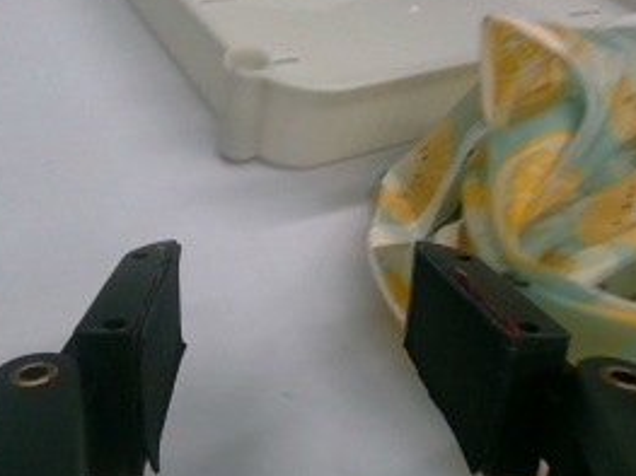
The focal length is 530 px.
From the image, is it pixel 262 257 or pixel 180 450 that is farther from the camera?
pixel 262 257

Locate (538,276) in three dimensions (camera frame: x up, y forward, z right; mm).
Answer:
(-7, 105, 41)

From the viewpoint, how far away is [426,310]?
95mm

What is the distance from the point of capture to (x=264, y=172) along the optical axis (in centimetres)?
19.5

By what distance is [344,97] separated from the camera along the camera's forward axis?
0.178 metres

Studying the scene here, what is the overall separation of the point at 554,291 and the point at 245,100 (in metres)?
0.112

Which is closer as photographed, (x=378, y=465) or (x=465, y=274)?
(x=465, y=274)

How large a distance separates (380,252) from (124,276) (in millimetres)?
86

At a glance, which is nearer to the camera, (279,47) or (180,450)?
(180,450)

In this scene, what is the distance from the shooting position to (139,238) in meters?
0.162

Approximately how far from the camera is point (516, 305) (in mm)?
80

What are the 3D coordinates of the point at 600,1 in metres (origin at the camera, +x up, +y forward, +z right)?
(0.158, 0.383, 0.186)

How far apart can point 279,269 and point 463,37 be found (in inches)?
8.13

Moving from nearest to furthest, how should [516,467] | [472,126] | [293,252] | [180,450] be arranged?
1. [516,467]
2. [180,450]
3. [472,126]
4. [293,252]

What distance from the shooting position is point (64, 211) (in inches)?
6.38

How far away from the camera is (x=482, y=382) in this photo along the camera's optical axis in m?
0.079

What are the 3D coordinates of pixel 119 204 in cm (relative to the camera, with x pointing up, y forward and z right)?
(1.1, 17.0, -6.7)

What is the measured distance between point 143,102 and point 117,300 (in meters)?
0.156

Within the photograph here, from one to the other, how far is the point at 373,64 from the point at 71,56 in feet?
0.464

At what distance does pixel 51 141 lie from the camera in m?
0.182

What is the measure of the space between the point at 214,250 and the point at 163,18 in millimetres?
119

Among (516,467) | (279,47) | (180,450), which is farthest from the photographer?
(279,47)

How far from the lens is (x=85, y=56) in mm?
222
